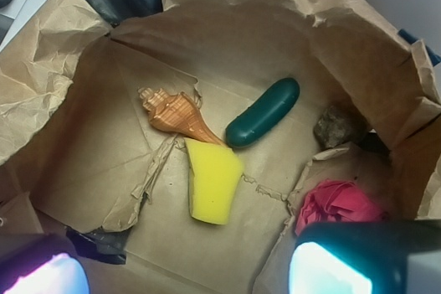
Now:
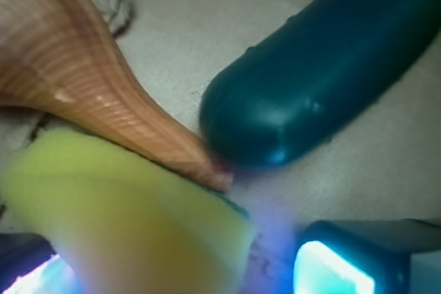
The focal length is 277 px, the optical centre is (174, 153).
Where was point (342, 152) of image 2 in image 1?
[265, 144]
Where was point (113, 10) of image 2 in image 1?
[196, 102]
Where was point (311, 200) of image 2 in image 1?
[256, 158]
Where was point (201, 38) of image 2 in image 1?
[222, 110]
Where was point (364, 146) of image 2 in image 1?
[272, 142]
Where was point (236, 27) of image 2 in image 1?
[233, 107]
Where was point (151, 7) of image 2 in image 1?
[207, 101]
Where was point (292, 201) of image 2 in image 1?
[250, 159]
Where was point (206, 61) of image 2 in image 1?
[224, 117]
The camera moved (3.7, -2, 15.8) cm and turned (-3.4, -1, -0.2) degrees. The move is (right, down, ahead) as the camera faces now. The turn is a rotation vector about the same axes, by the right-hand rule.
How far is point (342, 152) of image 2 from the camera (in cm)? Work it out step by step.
Match in image 1: (265, 144)
Lens distortion: too large to triangulate
Depth ≈ 6.6 cm
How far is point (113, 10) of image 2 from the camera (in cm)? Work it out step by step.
Match in image 1: (196, 102)
Lens distortion: small
Corrected for the turn = (196, 102) rotated by (3.4, 1, 0.2) degrees = (201, 85)
Disparity in x = 201 - 113 = 88 px
Pixels from centre = 201 - 174 = 27 px
Depth = (focal length · move right - pixels from centre · move ahead) / disparity = (277 · 3.7 - 27 · 15.8) / 88 = (1024.9 - 426.6) / 88 = 598.3 / 88 = 6.8 cm
